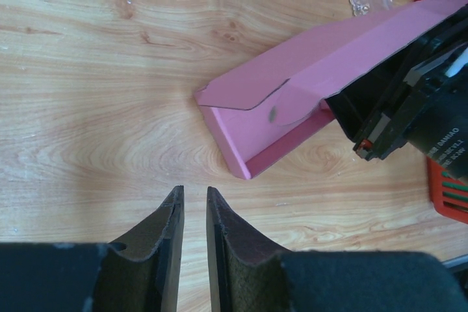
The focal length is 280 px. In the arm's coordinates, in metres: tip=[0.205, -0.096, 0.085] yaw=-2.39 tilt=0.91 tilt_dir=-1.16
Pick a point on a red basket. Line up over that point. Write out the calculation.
Red basket: pixel (448, 188)
Spot straight below the gripper: (154, 175)
Error right in the image: about 0.386 m
Error up in the image: about -0.028 m
Image right, in the arm's axes = (cos(yaw), sin(yaw)) = (cos(-2.39), sin(-2.39)) = (-0.731, -0.683)
Image up, in the arm's axes = (-sin(yaw), cos(yaw)) = (0.683, -0.731)
Move = error right * image right + error up * image up = 0.386 * (-0.731, -0.683) + (-0.028) * (0.683, -0.731) = (-0.301, -0.243) m
New position = tip + move = (0.205, -0.096) + (-0.301, -0.243) = (-0.096, -0.339) m
Length of the move = sqrt((-0.301)^2 + (-0.243)^2) = 0.387 m
Lined up to begin with (within 0.02 m)? 0.387 >= 0.02, so no
